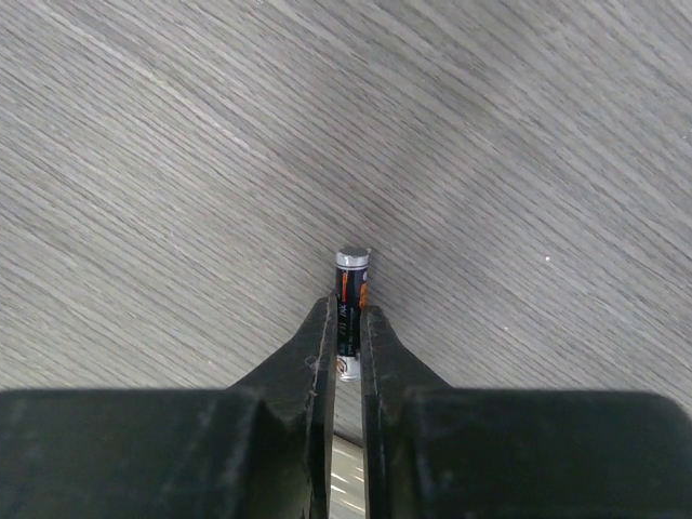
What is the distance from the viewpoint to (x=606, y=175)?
0.445ft

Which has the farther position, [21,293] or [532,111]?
[21,293]

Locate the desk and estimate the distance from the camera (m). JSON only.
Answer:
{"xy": [114, 162], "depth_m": 0.143}

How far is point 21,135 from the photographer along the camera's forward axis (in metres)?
0.14

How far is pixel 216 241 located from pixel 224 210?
0.41 inches

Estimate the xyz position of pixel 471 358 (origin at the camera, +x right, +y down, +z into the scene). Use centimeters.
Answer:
(4.2, 3.3, 15.5)

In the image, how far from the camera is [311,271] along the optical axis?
149 mm

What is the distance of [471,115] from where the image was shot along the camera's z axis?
13.3 cm

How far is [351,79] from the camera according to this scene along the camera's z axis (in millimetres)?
132

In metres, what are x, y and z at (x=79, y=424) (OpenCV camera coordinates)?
(-0.019, 0.012, 0.033)

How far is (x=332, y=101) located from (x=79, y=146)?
0.08 meters

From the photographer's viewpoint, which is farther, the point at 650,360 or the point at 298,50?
the point at 650,360

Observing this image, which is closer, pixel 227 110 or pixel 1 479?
pixel 1 479

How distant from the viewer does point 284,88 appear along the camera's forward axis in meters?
0.13

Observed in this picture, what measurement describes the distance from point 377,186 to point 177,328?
8.1cm

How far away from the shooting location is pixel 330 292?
0.494 ft

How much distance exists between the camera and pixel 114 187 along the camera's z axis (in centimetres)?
14.5
